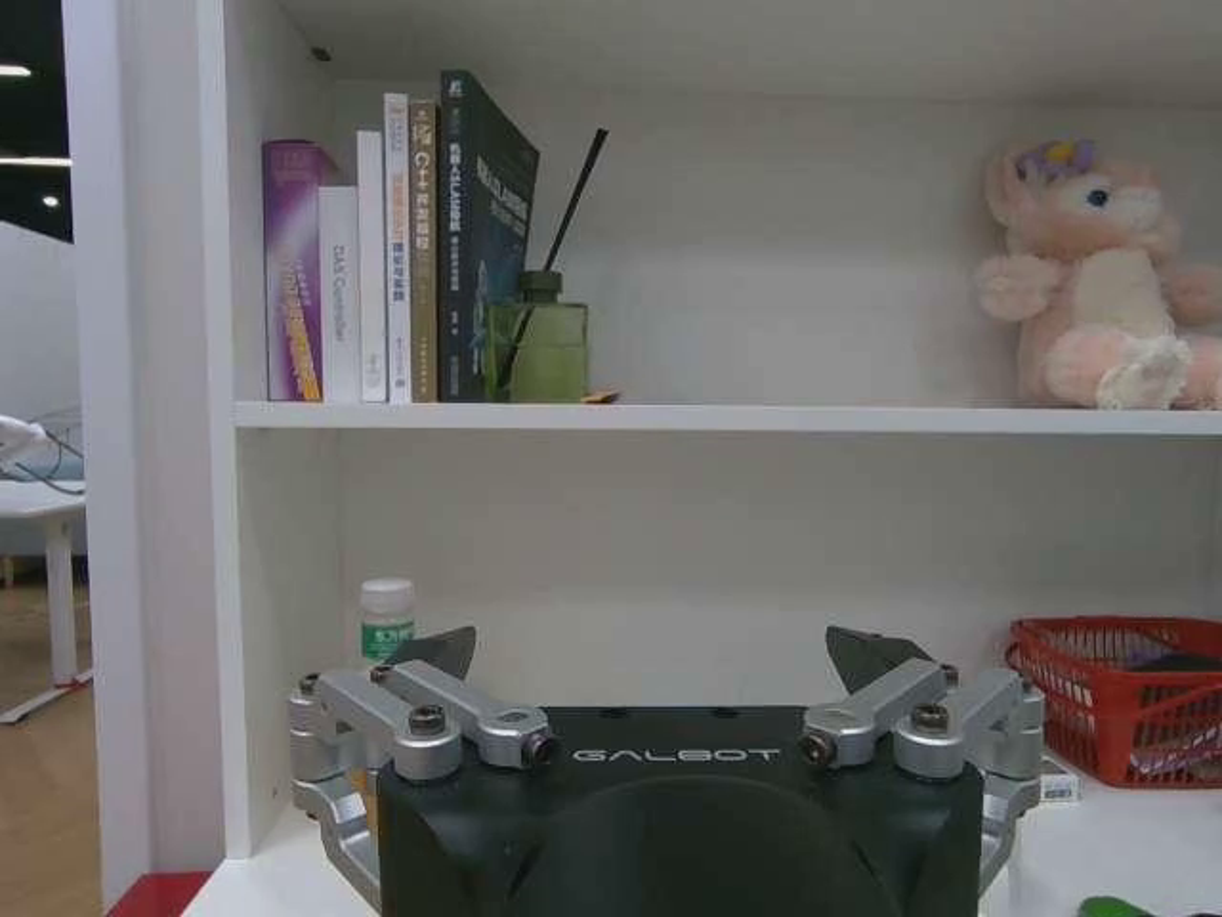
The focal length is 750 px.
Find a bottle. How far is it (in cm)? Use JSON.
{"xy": [388, 600], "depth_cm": 58.1}
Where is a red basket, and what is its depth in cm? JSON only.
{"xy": [1131, 726], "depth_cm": 66.3}
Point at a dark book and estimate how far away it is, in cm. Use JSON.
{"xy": [489, 163], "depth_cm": 63.5}
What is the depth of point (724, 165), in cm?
77.8
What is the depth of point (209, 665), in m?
0.796
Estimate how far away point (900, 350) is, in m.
0.803
